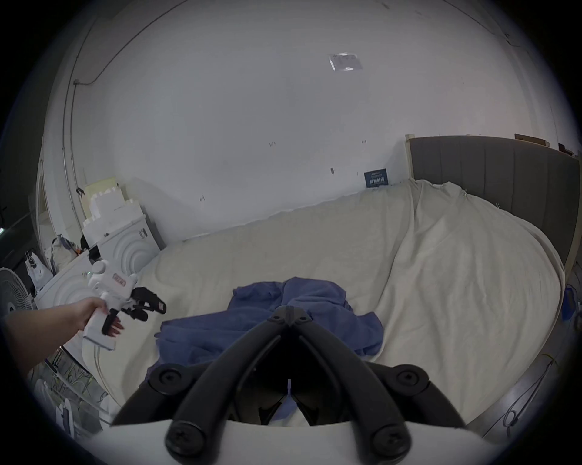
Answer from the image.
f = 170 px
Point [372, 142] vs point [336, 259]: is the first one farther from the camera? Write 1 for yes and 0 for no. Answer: 1
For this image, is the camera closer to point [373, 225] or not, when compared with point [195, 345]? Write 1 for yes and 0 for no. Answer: 0
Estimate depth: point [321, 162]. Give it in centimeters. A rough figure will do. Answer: about 108 centimetres
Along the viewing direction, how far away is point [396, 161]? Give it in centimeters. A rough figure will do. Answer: about 104 centimetres
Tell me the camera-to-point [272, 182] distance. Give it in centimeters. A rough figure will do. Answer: about 114 centimetres
